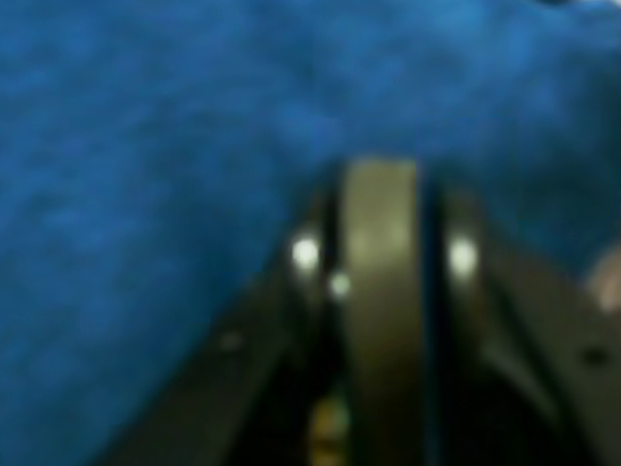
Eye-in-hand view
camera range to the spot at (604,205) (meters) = 0.140
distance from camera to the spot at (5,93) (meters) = 0.168
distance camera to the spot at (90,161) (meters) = 0.162
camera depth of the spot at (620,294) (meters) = 0.163
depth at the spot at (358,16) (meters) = 0.154
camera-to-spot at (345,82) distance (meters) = 0.151
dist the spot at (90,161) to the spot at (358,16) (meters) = 0.054
